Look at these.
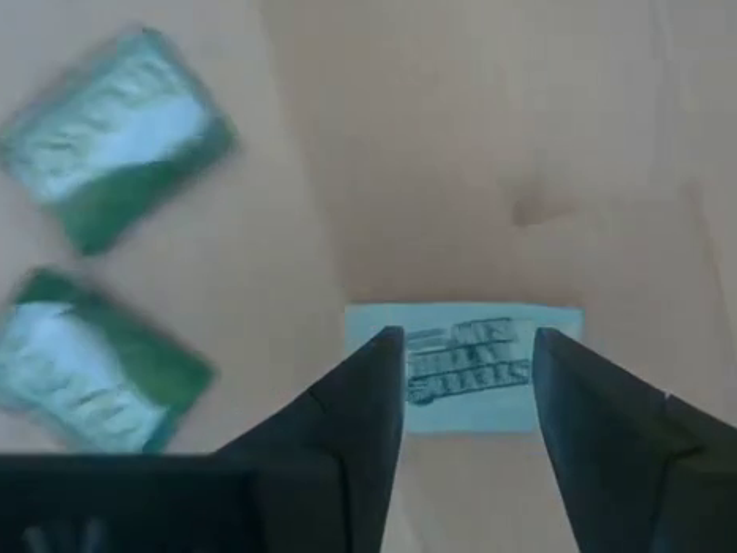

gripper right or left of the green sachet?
Right.
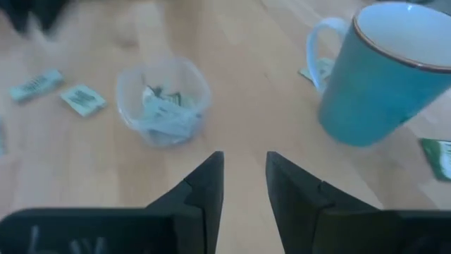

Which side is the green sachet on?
Right.
